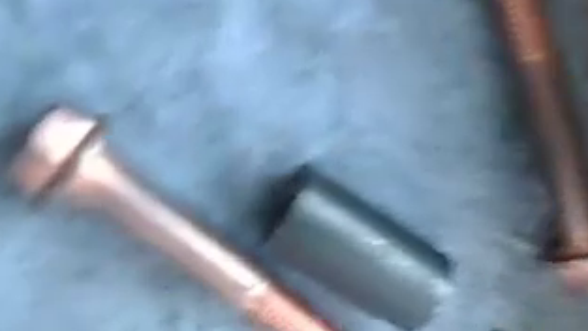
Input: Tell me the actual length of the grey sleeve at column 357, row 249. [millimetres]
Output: ~35 mm
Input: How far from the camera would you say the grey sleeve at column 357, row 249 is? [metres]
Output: ~0.148 m
